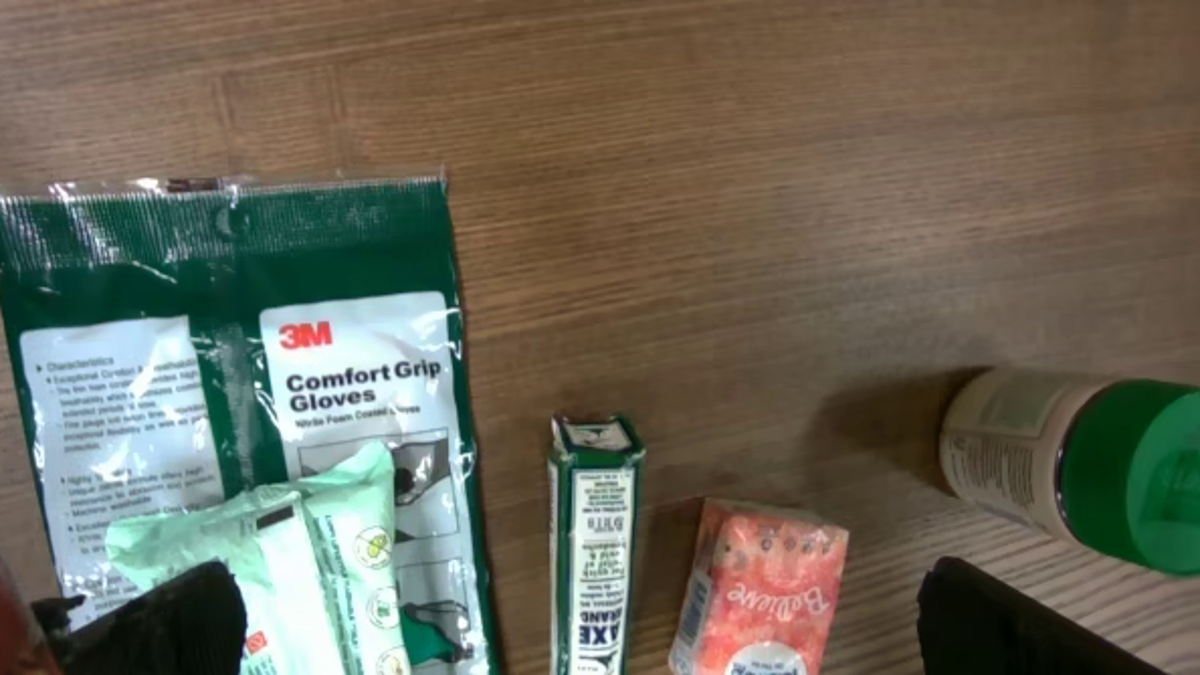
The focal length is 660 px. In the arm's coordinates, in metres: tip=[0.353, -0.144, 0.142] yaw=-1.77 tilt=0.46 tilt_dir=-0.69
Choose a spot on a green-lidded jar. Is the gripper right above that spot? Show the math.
Green-lidded jar: at (1089, 455)
Where the gripper would land: (489, 432)
Error right in the picture ≈ 0.201 m
Error up in the picture ≈ -0.003 m
Picture right, in the arm's axes = (cos(yaw), sin(yaw)) = (cos(-1.77), sin(-1.77)) = (-0.198, -0.980)
Picture up, in the arm's axes = (-sin(yaw), cos(yaw)) = (0.980, -0.198)
Move = error right × picture right + error up × picture up = 0.201 × (-0.198, -0.980) + (-0.003) × (0.980, -0.198) = (-0.043, -0.196) m
Goal = tip + move = (0.353, -0.144) + (-0.043, -0.196) = (0.310, -0.340) m
Distance to move = √((-0.043)² + (-0.196)²) = 0.201 m
Lined up (within 0.02 m)? 0.201 ≥ 0.02, so no
